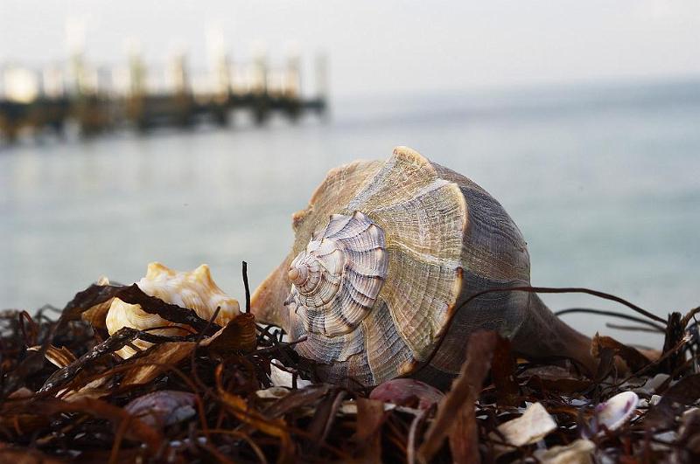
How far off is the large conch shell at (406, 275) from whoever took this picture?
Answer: Somewhere near 24 in.
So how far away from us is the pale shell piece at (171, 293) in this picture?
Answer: It's 24 in away.
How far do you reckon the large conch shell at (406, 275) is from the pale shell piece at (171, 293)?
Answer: Roughly 5 in.
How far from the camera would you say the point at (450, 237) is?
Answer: Depth: 23 in.
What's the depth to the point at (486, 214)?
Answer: That's 24 in.
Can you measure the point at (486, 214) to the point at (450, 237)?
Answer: It comes to 1 in.
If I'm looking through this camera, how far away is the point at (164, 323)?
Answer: Roughly 24 in.
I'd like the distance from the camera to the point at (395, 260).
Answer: Depth: 24 in.
